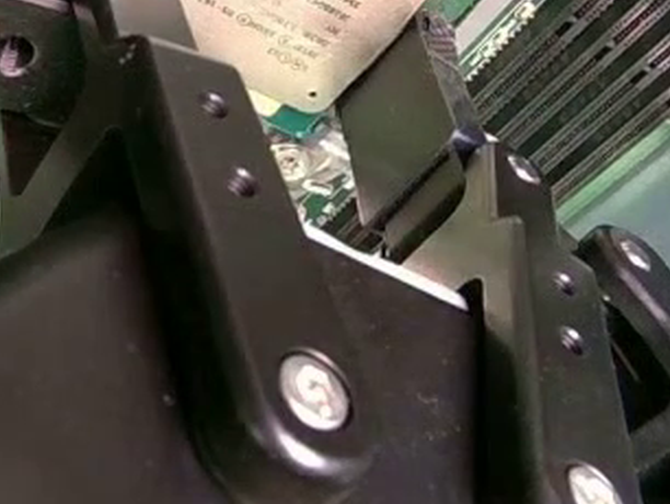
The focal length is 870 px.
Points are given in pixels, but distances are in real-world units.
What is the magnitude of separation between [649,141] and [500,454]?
0.122 metres

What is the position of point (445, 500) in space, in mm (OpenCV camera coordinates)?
(9, 21, 79)

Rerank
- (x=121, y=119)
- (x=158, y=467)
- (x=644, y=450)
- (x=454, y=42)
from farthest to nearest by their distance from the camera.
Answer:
(x=454, y=42), (x=644, y=450), (x=121, y=119), (x=158, y=467)

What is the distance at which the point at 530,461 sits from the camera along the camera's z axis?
80 millimetres

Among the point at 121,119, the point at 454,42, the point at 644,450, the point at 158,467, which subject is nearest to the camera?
the point at 158,467

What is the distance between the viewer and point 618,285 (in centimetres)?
12.7

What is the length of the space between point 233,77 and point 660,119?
0.115m

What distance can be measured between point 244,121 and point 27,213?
0.100 ft

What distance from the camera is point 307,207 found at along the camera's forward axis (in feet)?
0.631

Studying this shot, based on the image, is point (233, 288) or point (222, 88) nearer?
point (233, 288)

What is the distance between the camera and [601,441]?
0.288ft

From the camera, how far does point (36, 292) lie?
2.70 inches

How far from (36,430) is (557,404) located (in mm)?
50

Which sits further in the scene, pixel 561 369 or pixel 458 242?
pixel 458 242

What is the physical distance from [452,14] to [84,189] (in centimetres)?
9.0

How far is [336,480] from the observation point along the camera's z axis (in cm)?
6.6

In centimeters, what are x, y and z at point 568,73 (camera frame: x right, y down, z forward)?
(4.4, -3.4, 17.0)

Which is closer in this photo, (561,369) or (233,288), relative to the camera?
(233,288)

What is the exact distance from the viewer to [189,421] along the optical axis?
0.226 ft

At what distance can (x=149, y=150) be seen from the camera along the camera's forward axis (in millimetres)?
83

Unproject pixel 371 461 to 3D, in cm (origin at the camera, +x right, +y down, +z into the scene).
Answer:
(0.3, 1.6, 6.9)

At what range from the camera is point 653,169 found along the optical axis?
0.630 feet

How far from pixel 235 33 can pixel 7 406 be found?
102 millimetres
